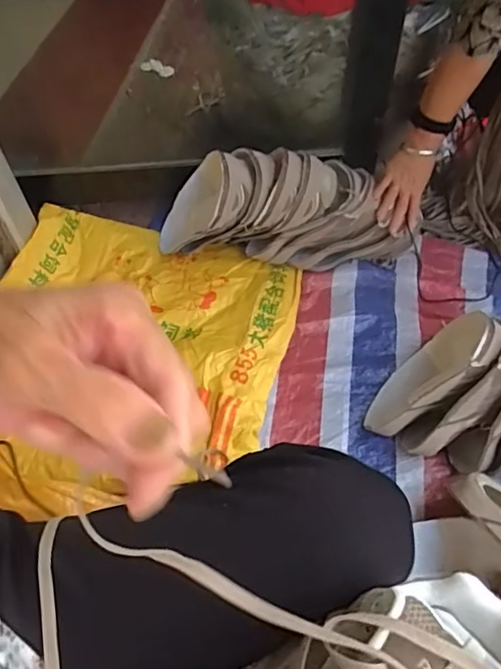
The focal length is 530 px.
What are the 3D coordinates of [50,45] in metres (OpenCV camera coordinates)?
(-0.588, -0.851, 1.456)

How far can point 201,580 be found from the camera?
0.305 m

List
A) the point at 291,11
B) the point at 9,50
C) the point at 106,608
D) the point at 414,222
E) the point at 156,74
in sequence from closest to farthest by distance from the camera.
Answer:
the point at 106,608, the point at 291,11, the point at 414,222, the point at 156,74, the point at 9,50

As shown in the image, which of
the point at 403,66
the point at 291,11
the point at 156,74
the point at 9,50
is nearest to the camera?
the point at 291,11

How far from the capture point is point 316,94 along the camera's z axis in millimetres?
902

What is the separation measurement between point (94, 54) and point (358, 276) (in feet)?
3.633

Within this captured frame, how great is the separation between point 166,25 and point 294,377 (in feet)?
4.062

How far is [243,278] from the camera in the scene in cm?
100.3

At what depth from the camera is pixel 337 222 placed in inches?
36.73

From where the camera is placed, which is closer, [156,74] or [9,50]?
[156,74]

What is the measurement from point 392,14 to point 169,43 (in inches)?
36.10

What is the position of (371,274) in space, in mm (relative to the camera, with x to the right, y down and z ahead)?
(227, -116, 1013)

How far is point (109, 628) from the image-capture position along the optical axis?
348 millimetres

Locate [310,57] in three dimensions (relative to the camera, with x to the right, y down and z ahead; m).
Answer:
(0.098, -0.451, 0.837)

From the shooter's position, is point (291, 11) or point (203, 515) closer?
point (203, 515)

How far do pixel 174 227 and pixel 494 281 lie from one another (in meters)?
0.612

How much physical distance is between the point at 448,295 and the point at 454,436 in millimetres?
290

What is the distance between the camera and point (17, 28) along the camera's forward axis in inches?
58.99

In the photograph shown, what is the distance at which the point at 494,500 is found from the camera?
2.362 feet

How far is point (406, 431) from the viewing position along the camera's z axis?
84.3 cm

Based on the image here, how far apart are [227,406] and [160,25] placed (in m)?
1.315

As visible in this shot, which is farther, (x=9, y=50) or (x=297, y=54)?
(x=9, y=50)

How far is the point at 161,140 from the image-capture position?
1260 millimetres
